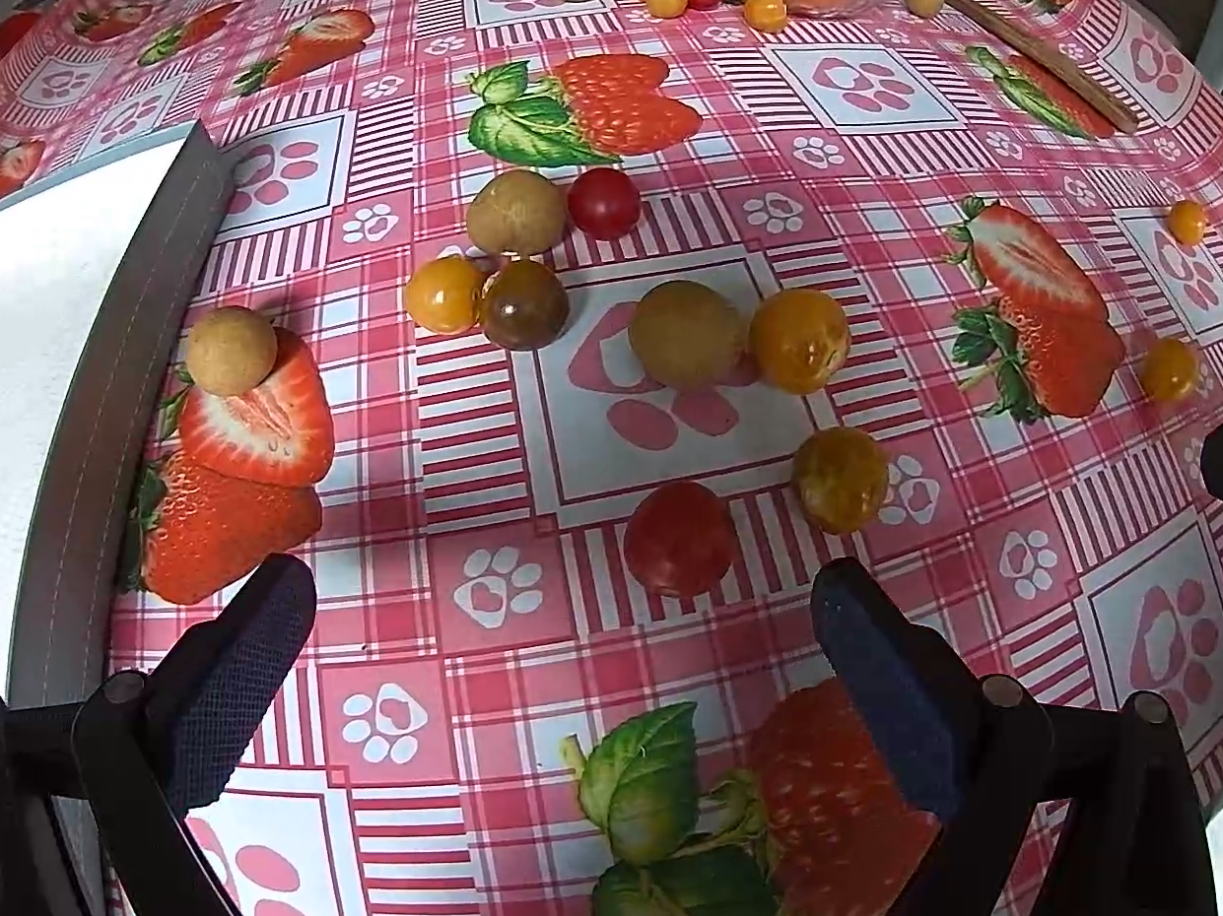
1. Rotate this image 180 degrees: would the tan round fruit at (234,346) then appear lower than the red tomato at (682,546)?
Yes
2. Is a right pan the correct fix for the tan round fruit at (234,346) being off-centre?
No
